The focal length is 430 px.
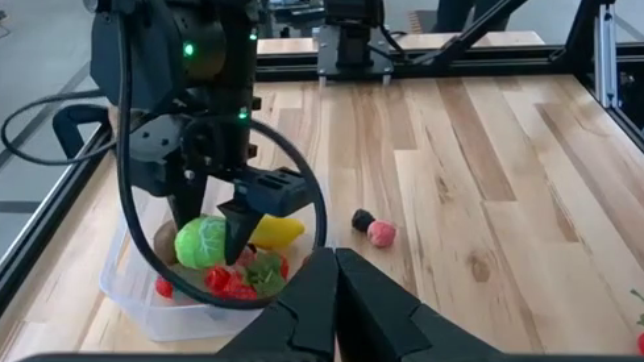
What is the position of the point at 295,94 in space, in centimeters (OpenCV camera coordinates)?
(-4.6, -14.9, 73.9)

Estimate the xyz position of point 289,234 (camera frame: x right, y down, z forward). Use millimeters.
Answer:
(-35, 56, 441)

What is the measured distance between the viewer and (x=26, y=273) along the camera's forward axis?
1.437ft

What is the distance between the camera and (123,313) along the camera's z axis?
1.271 feet

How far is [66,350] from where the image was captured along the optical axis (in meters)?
0.362

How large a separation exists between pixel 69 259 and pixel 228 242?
0.757 ft

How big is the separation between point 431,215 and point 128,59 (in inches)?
14.48

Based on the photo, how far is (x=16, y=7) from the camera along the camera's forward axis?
3.724 m

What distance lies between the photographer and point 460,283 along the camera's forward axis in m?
0.408

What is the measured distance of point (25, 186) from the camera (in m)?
1.882

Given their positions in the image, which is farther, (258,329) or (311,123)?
(311,123)

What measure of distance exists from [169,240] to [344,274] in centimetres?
39.1

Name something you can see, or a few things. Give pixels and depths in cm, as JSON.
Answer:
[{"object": "yellow lemon", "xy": [279, 233], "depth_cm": 43.5}]

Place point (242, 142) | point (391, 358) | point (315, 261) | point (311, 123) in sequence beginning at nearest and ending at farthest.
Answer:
point (391, 358) < point (315, 261) < point (242, 142) < point (311, 123)

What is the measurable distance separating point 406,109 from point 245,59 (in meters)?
0.437

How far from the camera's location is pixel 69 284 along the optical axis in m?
0.426

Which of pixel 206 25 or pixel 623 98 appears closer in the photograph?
pixel 206 25

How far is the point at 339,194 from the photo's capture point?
54.1 cm
